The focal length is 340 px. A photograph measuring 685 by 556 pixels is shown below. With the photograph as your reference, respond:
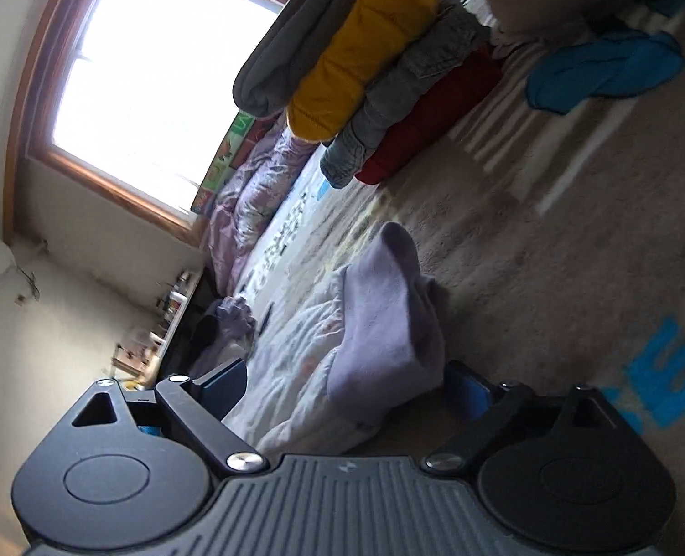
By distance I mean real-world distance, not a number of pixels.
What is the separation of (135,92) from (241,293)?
4.762 ft

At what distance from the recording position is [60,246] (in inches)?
73.57

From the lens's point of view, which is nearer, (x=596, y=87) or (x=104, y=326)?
(x=596, y=87)

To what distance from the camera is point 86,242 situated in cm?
187.6

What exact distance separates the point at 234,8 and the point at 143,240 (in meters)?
1.49

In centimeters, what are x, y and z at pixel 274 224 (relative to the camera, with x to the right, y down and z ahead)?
(-25.0, -19.7, 122.5)

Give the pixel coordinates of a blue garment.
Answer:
(605, 71)

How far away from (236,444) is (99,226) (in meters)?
2.40

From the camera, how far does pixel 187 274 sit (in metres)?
1.94

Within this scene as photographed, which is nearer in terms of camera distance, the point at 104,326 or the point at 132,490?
the point at 132,490

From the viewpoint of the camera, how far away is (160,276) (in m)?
2.04

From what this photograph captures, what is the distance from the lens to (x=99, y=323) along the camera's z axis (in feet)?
6.13

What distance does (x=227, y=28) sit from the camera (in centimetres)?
133.5

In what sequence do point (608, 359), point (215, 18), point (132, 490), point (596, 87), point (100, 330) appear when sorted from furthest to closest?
point (100, 330), point (215, 18), point (596, 87), point (608, 359), point (132, 490)

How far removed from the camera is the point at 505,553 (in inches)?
1.25

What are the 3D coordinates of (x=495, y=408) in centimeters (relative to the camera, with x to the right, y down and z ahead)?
(3.7, 3.2, 7.3)

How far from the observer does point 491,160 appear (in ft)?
0.61

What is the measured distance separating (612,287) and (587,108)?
10.1cm
